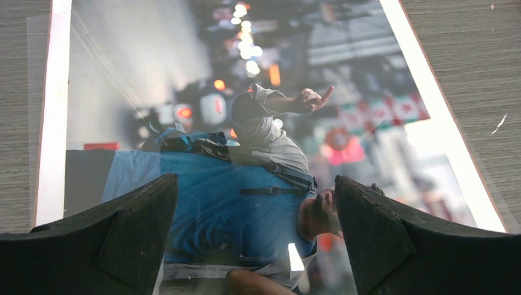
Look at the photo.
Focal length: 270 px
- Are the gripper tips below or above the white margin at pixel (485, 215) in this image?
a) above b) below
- a) above
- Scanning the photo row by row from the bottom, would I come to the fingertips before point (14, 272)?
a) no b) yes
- a) no
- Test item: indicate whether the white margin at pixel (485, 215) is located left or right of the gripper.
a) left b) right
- b) right
